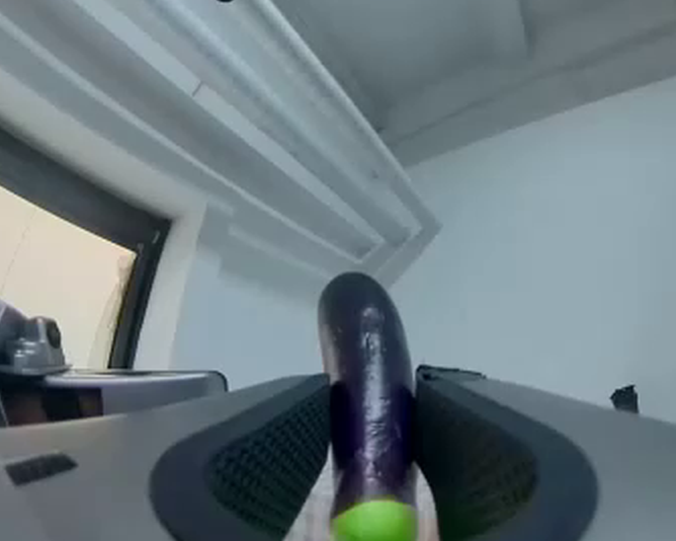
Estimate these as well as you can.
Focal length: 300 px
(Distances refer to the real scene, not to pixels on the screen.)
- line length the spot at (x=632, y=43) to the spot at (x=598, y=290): 122 centimeters
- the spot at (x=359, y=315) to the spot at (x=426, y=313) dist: 104 centimeters
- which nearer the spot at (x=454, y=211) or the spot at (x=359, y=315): the spot at (x=359, y=315)
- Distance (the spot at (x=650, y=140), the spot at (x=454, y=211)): 84 centimeters
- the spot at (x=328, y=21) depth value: 153 centimeters
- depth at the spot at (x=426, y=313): 110 centimeters
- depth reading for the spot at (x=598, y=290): 80 centimeters
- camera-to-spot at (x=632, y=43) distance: 78 centimeters
